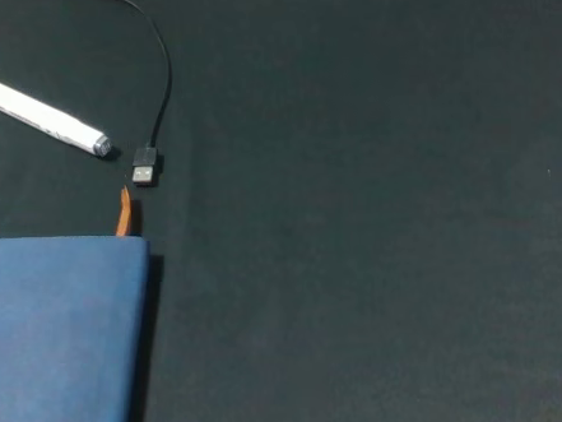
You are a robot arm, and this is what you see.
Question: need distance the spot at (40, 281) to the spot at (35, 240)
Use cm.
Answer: 3.1 cm

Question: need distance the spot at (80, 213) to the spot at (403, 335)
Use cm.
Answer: 21.3 cm

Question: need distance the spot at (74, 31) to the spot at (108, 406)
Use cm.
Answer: 34.1 cm

